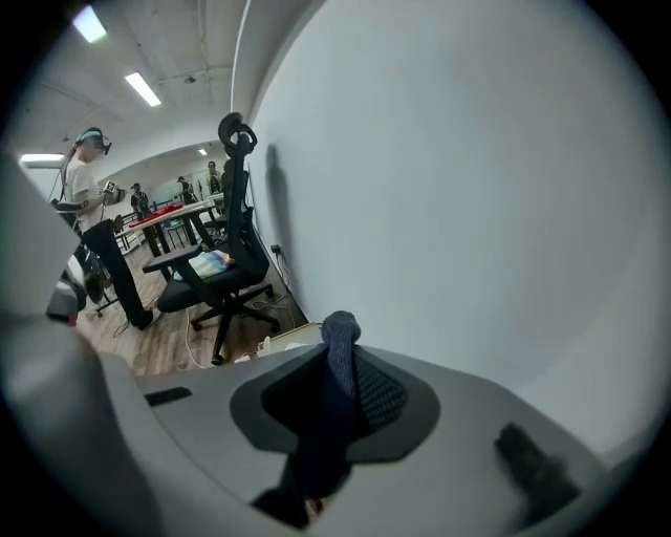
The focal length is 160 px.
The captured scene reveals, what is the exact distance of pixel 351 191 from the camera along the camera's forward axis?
0.900 feet

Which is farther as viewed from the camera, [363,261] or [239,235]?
[239,235]

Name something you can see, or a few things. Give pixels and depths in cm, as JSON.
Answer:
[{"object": "cloth", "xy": [338, 378], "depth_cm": 8.5}]

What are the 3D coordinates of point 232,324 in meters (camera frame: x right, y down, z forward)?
(-0.740, 0.404, 0.954)

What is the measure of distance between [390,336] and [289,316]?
88.2cm

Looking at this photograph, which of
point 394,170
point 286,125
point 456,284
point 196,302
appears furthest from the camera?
point 196,302

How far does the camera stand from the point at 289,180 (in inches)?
20.93

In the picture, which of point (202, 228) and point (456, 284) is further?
point (202, 228)

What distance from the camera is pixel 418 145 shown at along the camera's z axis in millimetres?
143

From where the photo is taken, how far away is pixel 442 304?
18.0 centimetres

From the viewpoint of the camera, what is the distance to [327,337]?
101 millimetres

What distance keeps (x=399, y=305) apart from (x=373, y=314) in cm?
8.9

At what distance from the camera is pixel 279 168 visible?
0.599 meters

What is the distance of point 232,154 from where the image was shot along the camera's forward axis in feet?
1.622

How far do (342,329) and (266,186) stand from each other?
104.5cm

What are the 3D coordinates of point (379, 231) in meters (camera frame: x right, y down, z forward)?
(0.066, -0.058, 0.249)

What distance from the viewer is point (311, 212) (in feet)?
1.475

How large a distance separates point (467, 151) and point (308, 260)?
0.539 meters
